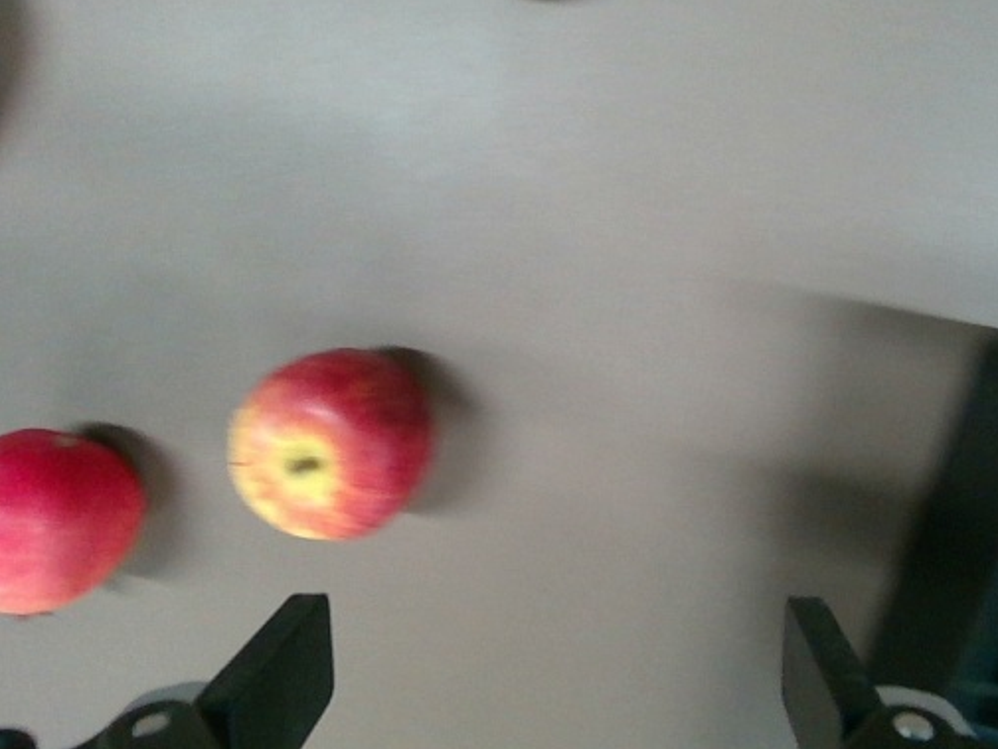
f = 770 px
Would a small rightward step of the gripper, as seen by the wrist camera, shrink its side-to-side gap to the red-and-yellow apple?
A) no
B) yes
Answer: A
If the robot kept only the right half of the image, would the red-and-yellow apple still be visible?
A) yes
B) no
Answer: B
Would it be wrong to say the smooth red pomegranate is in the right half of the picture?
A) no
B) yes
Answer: B
